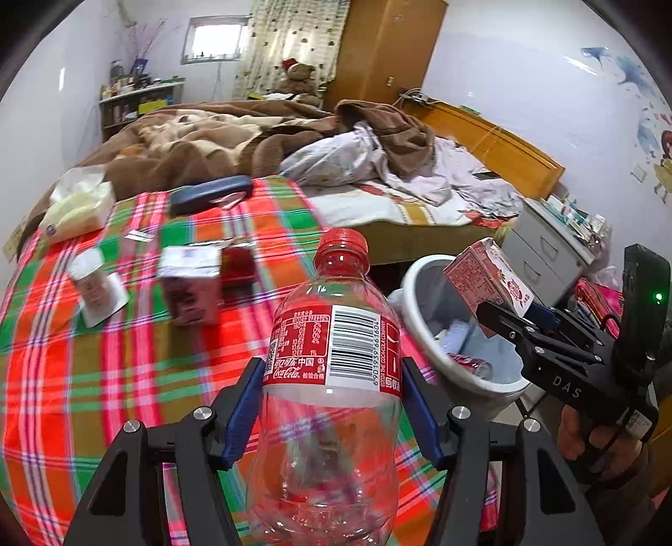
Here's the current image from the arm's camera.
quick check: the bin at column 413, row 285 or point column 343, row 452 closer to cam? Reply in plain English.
Should be point column 343, row 452.

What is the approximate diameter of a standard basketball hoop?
About 46 centimetres (18 inches)

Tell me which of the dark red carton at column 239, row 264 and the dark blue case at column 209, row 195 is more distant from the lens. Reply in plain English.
Looks like the dark blue case.

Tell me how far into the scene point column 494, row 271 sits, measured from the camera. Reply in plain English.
It's about 6.7 inches away.

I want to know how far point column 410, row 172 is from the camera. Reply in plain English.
That's 35.4 inches.

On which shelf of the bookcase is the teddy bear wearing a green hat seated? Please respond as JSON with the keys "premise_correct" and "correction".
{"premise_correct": false, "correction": "The teddy bear's hat is red rather than green, and the bear is beyond the bed, near the curtain and the wooden wardrobe, not on a bookcase shelf."}

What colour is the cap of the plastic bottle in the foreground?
Red

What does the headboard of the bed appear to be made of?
The headboard appears to be made of wood.

